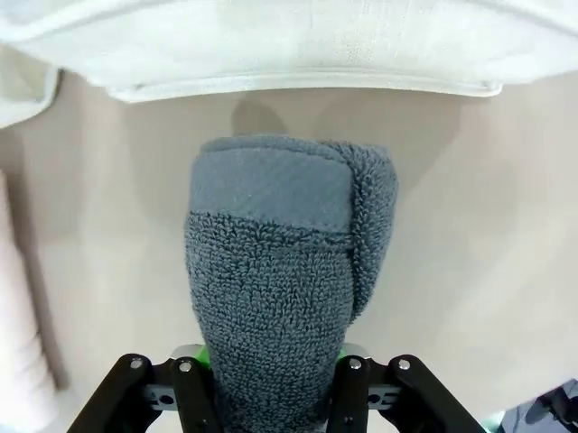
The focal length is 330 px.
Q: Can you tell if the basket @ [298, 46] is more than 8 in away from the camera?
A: no
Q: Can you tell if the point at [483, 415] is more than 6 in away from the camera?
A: yes
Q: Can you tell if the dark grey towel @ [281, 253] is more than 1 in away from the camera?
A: yes
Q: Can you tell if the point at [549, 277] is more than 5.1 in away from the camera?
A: yes
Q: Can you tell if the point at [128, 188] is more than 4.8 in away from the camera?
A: yes
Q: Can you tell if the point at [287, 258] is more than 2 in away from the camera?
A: yes
